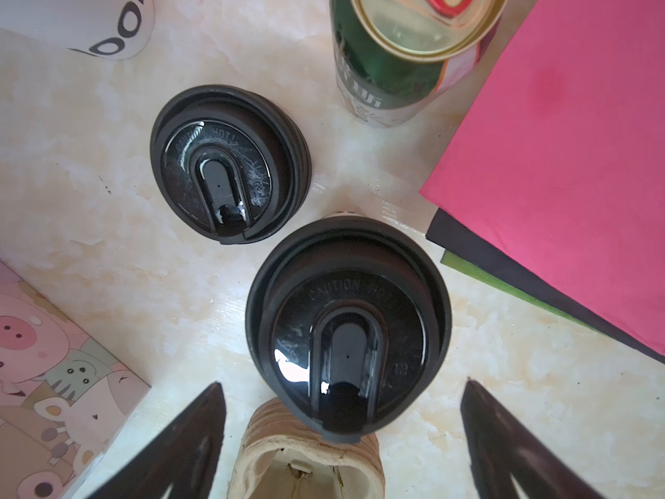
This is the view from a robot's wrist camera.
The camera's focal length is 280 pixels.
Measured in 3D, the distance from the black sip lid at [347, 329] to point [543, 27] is 162 mm.
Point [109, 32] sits 164 mm from the camera.
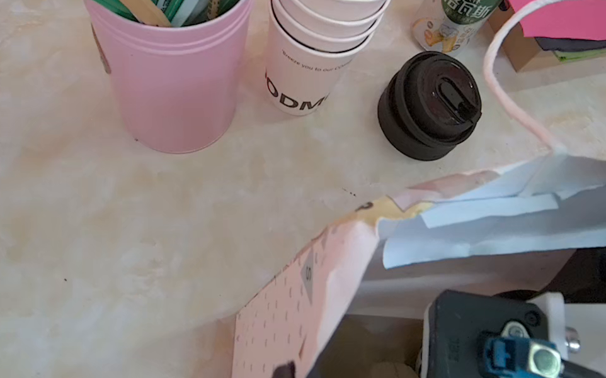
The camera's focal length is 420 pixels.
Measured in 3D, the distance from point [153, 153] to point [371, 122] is 214 mm.
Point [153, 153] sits 369 mm from the camera.
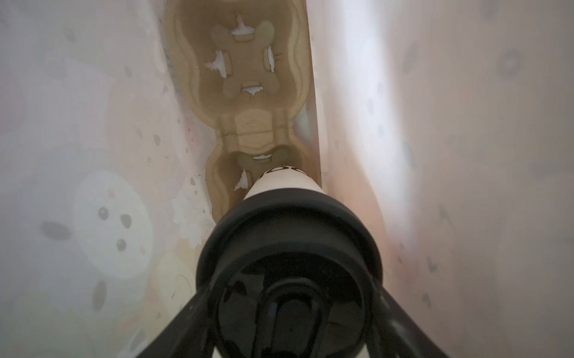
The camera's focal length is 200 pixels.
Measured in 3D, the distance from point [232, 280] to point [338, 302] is 40 mm.
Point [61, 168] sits 74 mm from the camera.
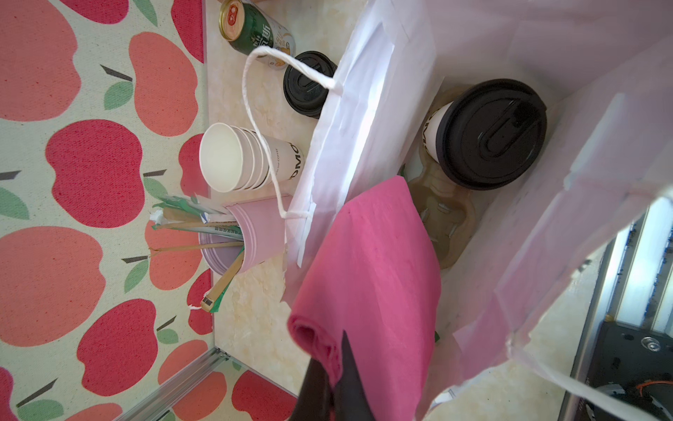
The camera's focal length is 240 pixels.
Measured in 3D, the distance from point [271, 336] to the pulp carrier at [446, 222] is 461 mm.
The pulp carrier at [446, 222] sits 329 mm from the camera.
